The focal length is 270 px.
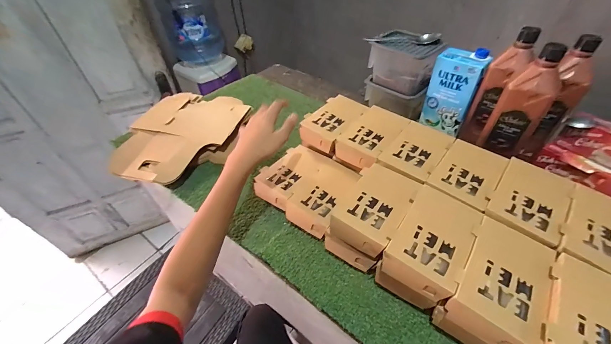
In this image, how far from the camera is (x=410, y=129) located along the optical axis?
54.0cm

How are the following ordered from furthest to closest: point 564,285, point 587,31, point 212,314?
point 587,31
point 212,314
point 564,285

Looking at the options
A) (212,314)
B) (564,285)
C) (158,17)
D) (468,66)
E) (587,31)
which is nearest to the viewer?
(564,285)

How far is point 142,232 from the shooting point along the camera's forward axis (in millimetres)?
1804

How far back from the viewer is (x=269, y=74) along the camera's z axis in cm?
97.7

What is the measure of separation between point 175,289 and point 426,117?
652mm

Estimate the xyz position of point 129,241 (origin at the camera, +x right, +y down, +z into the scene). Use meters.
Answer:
(-1.149, 0.453, 1.763)

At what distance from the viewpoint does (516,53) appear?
1.648 ft

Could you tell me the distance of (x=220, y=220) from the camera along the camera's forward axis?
40.8cm

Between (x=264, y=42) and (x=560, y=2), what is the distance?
1.688 meters

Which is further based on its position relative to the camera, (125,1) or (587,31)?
(587,31)

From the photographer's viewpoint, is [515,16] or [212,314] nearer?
[212,314]

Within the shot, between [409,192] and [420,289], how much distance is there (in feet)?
0.476

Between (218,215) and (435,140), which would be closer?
(218,215)

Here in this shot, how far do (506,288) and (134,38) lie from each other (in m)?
1.319

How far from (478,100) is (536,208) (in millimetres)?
281

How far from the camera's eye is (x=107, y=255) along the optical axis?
1.729 meters

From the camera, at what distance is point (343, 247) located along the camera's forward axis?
442 mm

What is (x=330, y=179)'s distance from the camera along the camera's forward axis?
530mm

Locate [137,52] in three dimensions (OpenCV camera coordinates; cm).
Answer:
(-65.7, -46.8, 105.6)

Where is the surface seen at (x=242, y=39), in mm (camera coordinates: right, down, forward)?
(-449, -950, 1936)

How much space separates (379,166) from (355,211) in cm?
11.3

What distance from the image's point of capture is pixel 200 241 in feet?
1.272
